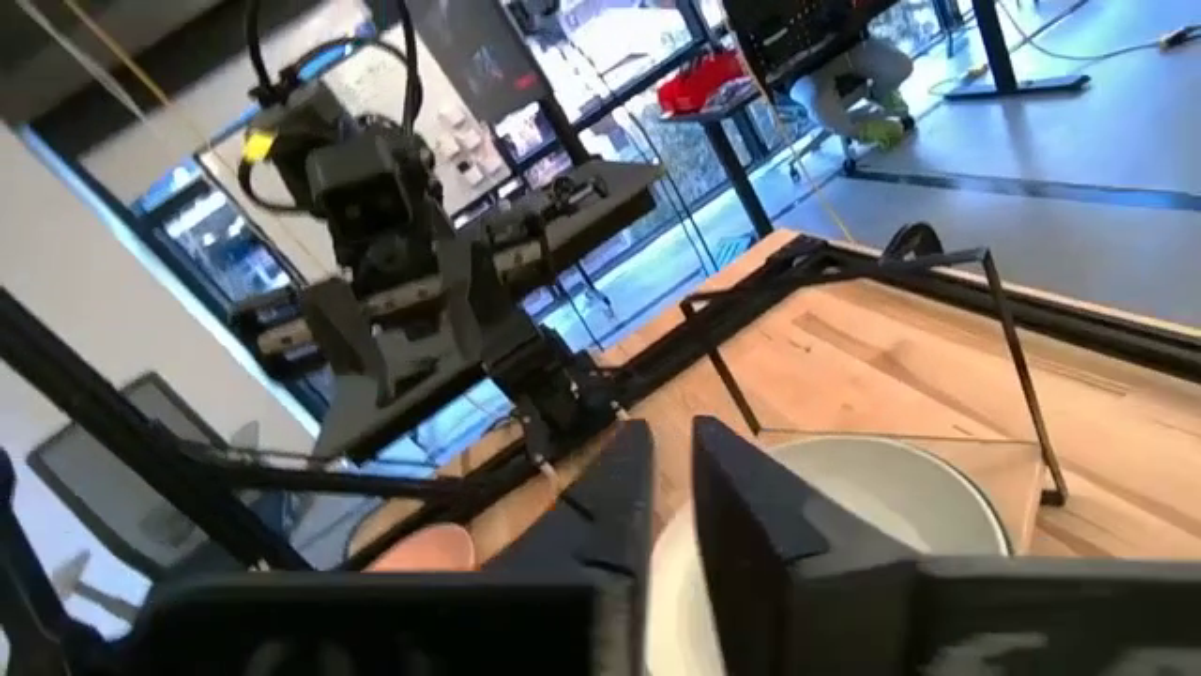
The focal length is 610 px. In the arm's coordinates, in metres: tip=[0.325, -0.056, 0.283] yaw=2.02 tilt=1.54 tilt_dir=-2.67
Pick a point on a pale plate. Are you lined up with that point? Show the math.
Pale plate: at (882, 477)
Spot straight below the gripper: below the image
Offset right in the image: about 0.046 m
Offset up in the image: about 0.204 m
Image right, in the arm's axes = (cos(yaw), sin(yaw)) = (cos(2.02), sin(2.02)) = (-0.434, 0.901)
Image up, in the arm's axes = (-sin(yaw), cos(yaw)) = (-0.901, -0.434)
Move = offset right * image right + offset up * image up = 0.046 * (-0.434, 0.901) + 0.204 * (-0.901, -0.434) = (-0.204, -0.047) m
Goal = tip + move = (0.325, -0.056) + (-0.204, -0.047) = (0.121, -0.103) m
Distance to move = sqrt((-0.204)^2 + (-0.047)^2) = 0.209 m
Lined up (within 0.02 m)? 0.209 >= 0.02, so no
